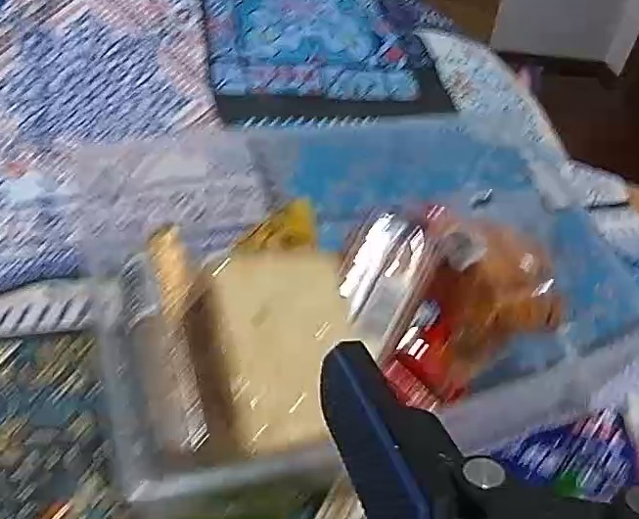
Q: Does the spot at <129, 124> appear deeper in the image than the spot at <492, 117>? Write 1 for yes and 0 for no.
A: 0
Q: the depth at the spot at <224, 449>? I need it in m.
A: Approx. 0.197m.
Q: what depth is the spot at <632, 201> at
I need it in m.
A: Approx. 0.496m.
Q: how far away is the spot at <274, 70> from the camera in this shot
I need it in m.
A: Approx. 0.463m.
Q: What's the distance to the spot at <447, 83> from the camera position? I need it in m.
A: Approx. 0.543m.
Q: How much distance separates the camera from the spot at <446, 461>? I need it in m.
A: Approx. 0.088m.
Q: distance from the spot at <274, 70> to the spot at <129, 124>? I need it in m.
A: Approx. 0.132m.
